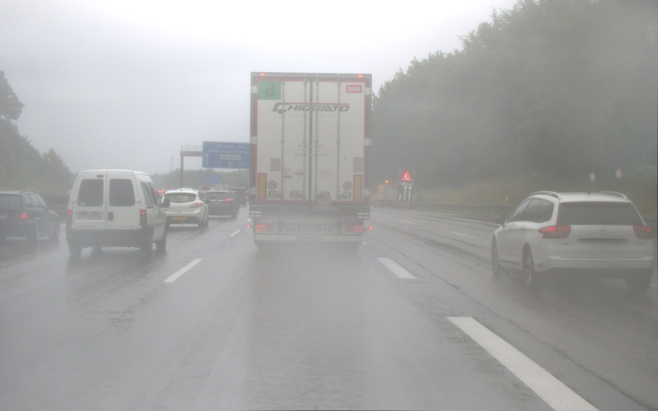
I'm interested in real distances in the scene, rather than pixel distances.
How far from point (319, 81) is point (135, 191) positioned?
179 inches

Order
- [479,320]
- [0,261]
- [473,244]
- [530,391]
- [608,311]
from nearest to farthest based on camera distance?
1. [530,391]
2. [479,320]
3. [608,311]
4. [473,244]
5. [0,261]

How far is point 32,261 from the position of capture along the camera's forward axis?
29.8 metres

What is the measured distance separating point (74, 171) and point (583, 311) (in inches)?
502

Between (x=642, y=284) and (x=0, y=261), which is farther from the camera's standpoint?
(x=0, y=261)

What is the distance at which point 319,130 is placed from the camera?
81.8ft

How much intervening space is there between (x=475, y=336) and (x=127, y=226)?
1388cm

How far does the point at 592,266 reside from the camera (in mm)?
15801

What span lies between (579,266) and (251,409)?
10.7 metres

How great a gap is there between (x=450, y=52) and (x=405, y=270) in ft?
17.7

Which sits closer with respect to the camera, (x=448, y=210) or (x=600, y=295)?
(x=600, y=295)

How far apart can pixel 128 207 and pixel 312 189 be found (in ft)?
12.9

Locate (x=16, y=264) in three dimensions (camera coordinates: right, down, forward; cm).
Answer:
(-783, 160, 2965)

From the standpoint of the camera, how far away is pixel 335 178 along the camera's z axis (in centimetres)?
2493

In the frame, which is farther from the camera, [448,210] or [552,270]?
[448,210]

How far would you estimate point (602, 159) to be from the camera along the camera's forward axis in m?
75.6

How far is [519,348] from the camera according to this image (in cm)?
1125

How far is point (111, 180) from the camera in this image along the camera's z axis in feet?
81.4

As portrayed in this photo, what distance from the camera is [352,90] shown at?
24901 millimetres

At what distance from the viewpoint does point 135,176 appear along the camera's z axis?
24910 millimetres

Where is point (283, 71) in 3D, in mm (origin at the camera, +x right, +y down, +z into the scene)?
(-923, -2738, 24829)

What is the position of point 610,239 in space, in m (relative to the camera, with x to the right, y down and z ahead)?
(3.82, 0.51, 15.79)

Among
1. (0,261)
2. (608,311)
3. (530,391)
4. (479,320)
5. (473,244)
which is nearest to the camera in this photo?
(530,391)
